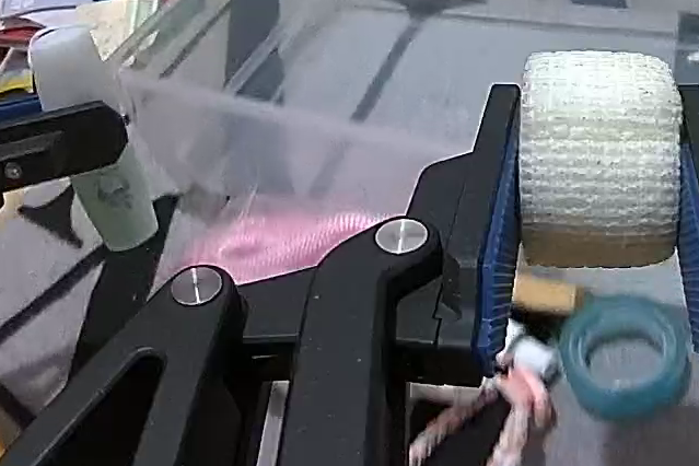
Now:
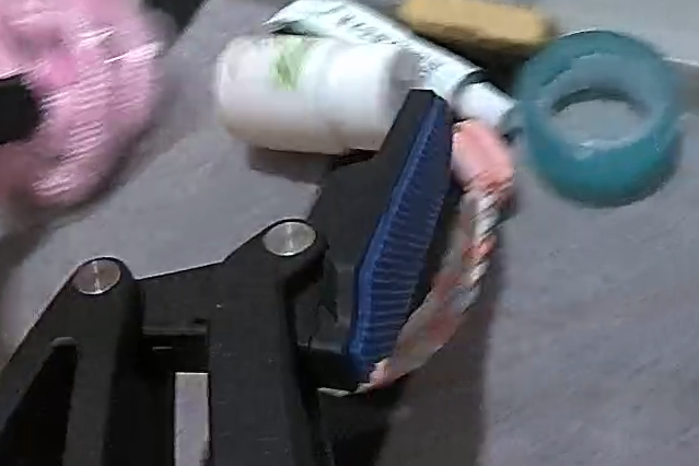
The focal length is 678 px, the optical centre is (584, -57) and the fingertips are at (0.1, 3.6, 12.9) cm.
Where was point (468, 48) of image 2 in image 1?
[517, 314]
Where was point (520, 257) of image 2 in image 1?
[565, 464]
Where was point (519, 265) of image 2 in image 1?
out of view
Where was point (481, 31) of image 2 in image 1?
[527, 301]
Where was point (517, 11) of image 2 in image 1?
[554, 283]
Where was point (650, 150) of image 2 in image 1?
[666, 382]
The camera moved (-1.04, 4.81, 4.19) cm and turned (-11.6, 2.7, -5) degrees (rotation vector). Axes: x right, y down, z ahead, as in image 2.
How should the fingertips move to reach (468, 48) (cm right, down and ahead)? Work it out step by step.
In image 1: (517, 314)
Lens distortion: too large to triangulate
Estimated depth ≈ 17.7 cm
Right of the camera = (x - centre x) * depth / focal length = (468 - 584) * 17.7 / 678 = -3.0 cm
Down from the camera = (y - centre y) * depth / focal length = (48 - (-57)) * 17.7 / 678 = 2.7 cm
Offset = (right, down, depth) - fingertips = (-3.0, 2.7, 17.7) - (0.1, 3.6, 12.9) = (-3.1, -0.9, 4.8) cm
Is that point where the fingertips would close? no
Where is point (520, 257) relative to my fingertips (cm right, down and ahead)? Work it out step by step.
In image 1: (565, 464)
Lens distortion: too large to triangulate
Estimated depth ≈ 14.3 cm
Right of the camera ≈ -1.5 cm
Down from the camera ≈ 7.2 cm
Offset = (right, down, depth) - fingertips = (-1.5, 7.2, 14.3) - (0.1, 3.6, 12.9) = (-1.6, 3.6, 1.4) cm
Is that point where the fingertips would close? no
